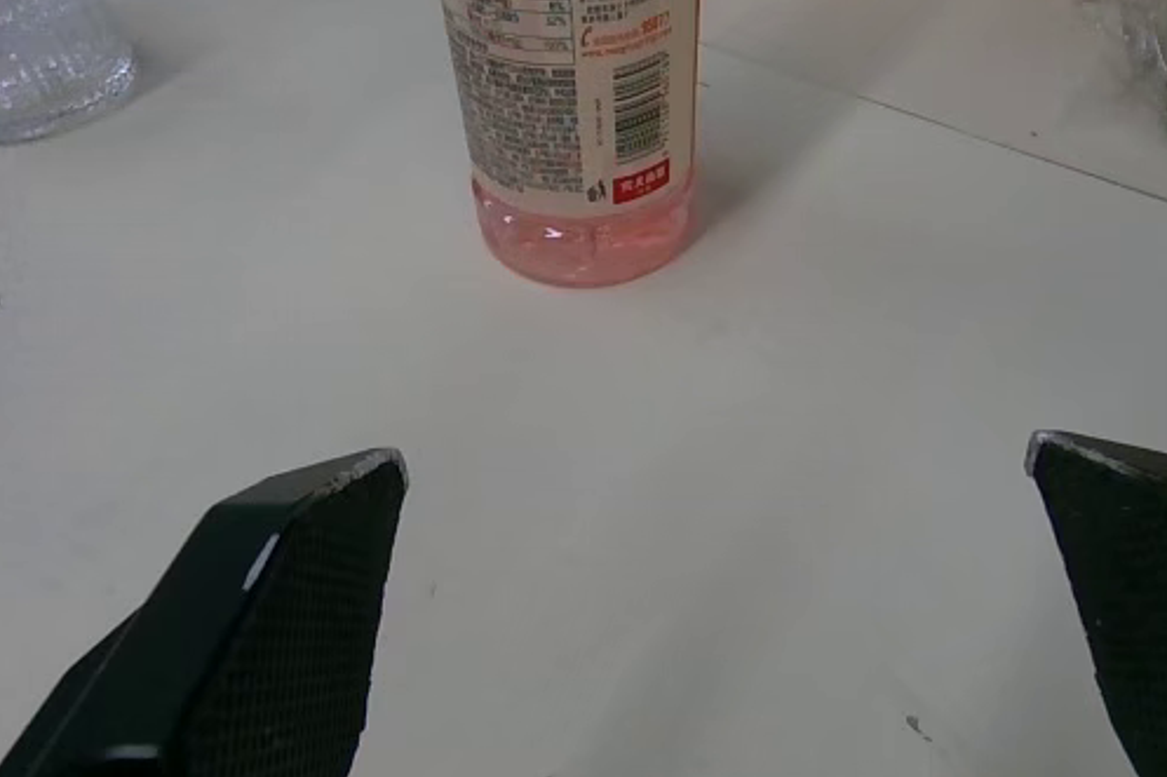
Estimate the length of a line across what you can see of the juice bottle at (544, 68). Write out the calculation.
Physical size ≈ 5.7 cm
Opposite edges: (454, 68), (696, 68)
Apparent size = 696 − 454 = 242 px
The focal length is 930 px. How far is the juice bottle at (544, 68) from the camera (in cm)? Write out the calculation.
Depth = focal length × physical size ÷ apparent size = 930 × 5.7 ÷ 242 = 21.9 cm
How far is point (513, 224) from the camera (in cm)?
24.0
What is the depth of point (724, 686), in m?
0.18
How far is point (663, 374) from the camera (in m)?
0.24
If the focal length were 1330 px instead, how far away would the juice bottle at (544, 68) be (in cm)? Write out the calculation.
Depth = focal length × physical size ÷ apparent size = 1330 × 5.7 ÷ 242 = 31.3 cm
